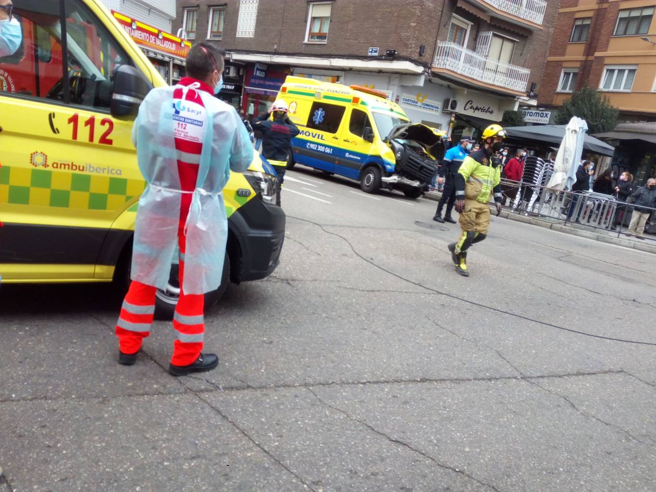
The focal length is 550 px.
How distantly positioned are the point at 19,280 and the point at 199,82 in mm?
1702

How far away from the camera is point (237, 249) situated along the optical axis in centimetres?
403

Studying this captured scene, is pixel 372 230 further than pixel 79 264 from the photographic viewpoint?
Yes

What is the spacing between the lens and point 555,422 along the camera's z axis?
3523 mm

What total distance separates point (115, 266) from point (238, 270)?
853mm

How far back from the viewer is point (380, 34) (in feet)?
74.3

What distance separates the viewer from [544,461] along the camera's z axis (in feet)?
9.93

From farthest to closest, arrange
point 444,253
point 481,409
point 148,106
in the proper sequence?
point 444,253 → point 481,409 → point 148,106

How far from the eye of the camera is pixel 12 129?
318cm

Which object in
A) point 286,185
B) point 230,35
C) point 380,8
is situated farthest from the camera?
point 230,35

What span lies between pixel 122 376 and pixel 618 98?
31041mm

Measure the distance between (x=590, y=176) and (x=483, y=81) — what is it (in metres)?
8.96

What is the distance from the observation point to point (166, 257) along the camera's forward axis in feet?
10.3

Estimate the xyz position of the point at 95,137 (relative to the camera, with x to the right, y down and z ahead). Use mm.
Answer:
(-1446, -675, 3412)

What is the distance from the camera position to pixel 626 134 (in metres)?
21.8

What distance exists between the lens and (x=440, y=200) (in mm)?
11438

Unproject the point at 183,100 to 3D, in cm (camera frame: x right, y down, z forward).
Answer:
(-78, -78, 296)

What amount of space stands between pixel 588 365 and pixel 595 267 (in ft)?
17.4

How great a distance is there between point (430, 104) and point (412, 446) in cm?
2313

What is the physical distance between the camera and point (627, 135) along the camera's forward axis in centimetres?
2144

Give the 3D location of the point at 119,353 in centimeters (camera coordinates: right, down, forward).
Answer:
(-129, 67, 339)

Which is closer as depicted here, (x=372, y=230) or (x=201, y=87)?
(x=201, y=87)

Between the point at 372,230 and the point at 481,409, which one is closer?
the point at 481,409
